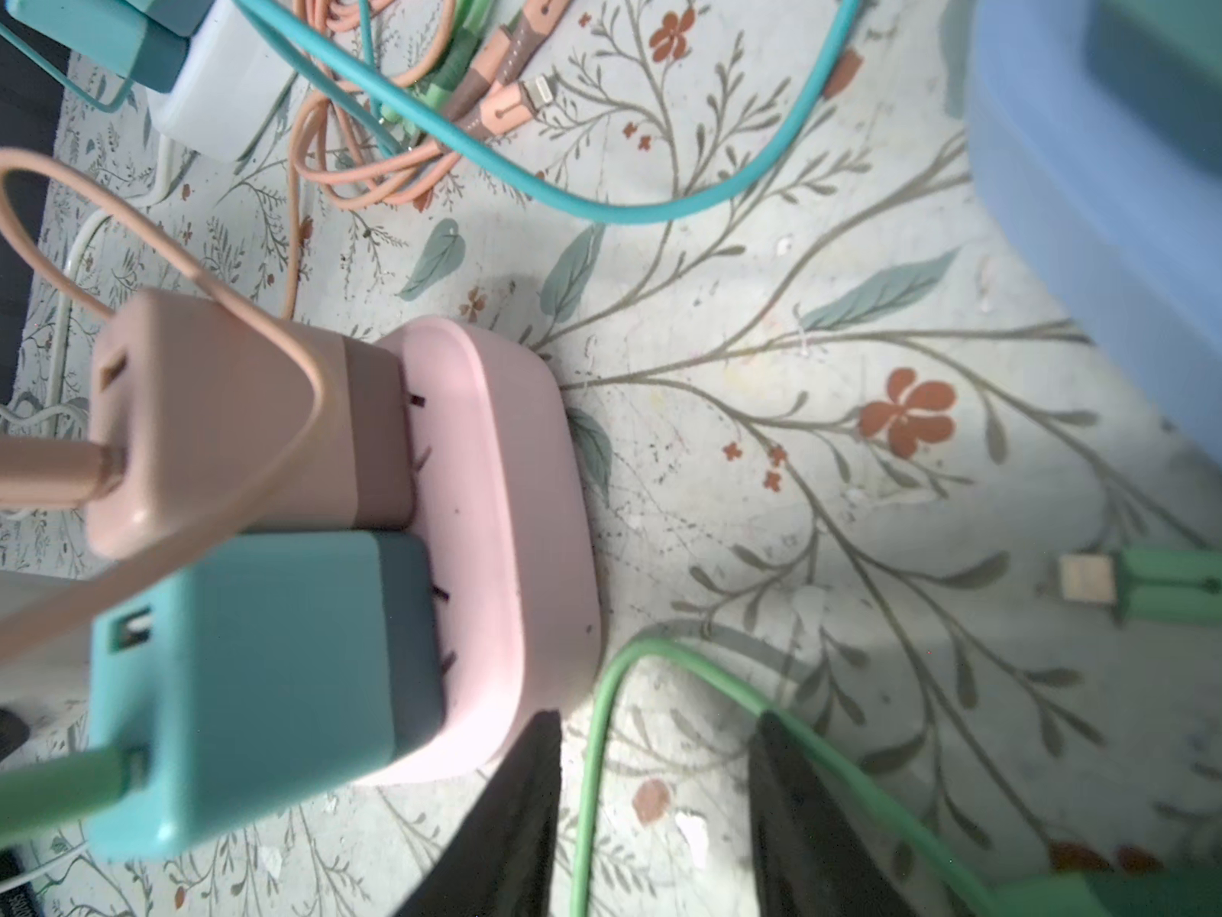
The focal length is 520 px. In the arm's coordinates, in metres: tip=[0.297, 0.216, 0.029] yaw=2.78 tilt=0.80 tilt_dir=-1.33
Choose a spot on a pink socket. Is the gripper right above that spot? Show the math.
Pink socket: pixel (503, 507)
Spot straight below the gripper: (694, 709)
Error right in the picture ≈ -0.028 m
Error up in the picture ≈ 0.040 m
Picture right, in the arm's axes = (cos(yaw), sin(yaw)) = (cos(2.78), sin(2.78)) = (-0.935, 0.354)
Picture up, in the arm's axes = (-sin(yaw), cos(yaw)) = (-0.354, -0.935)
Move = error right × picture right + error up × picture up = -0.028 × (-0.935, 0.354) + 0.040 × (-0.354, -0.935) = (0.012, -0.047) m
Target = tip + move = (0.297, 0.216) + (0.012, -0.047) = (0.309, 0.169) m
Length of the move = √(0.012² + (-0.047)²) = 0.049 m
Lined up (within 0.02 m)? 0.049 ≥ 0.02, so no
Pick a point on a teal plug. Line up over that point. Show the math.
Teal plug: pixel (264, 683)
Spot straight below the gripper: (694, 709)
Error right in the picture ≈ -0.040 m
Error up in the picture ≈ 0.014 m
Picture right, in the arm's axes = (cos(yaw), sin(yaw)) = (cos(2.78), sin(2.78)) = (-0.935, 0.354)
Picture up, in the arm's axes = (-sin(yaw), cos(yaw)) = (-0.354, -0.935)
Move = error right × picture right + error up × picture up = -0.040 × (-0.935, 0.354) + 0.014 × (-0.354, -0.935) = (0.032, -0.027) m
Target = tip + move = (0.297, 0.216) + (0.032, -0.027) = (0.329, 0.189) m
Length of the move = √(0.032² + (-0.027)²) = 0.042 m
Lined up to begin with (within 0.02 m)? 0.042 ≥ 0.02, so no
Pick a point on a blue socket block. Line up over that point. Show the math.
Blue socket block: pixel (1219, 277)
Spot straight below the gripper: (694, 709)
Error right in the picture ≈ 0.078 m
Error up in the picture ≈ 0.059 m
Picture right, in the arm's axes = (cos(yaw), sin(yaw)) = (cos(2.78), sin(2.78)) = (-0.935, 0.354)
Picture up, in the arm's axes = (-sin(yaw), cos(yaw)) = (-0.354, -0.935)
Move = error right × picture right + error up × picture up = 0.078 × (-0.935, 0.354) + 0.059 × (-0.354, -0.935) = (-0.094, -0.028) m
Target = tip + move = (0.297, 0.216) + (-0.094, -0.028) = (0.203, 0.188) m
Length of the move = √((-0.094)² + (-0.028)²) = 0.098 m
Lined up to begin with (within 0.02 m)? 0.098 ≥ 0.02, so no
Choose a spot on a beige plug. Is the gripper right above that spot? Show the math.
Beige plug: pixel (227, 422)
Spot straight below the gripper: (694, 709)
Error right in the picture ≈ -0.054 m
Error up in the picture ≈ 0.052 m
Picture right, in the arm's axes = (cos(yaw), sin(yaw)) = (cos(2.78), sin(2.78)) = (-0.935, 0.354)
Picture up, in the arm's axes = (-sin(yaw), cos(yaw)) = (-0.354, -0.935)
Move = error right × picture right + error up × picture up = -0.054 × (-0.935, 0.354) + 0.052 × (-0.354, -0.935) = (0.032, -0.068) m
Target = tip + move = (0.297, 0.216) + (0.032, -0.068) = (0.329, 0.148) m
Length of the move = √(0.032² + (-0.068)²) = 0.075 m
Lined up (within 0.02 m)? 0.075 ≥ 0.02, so no
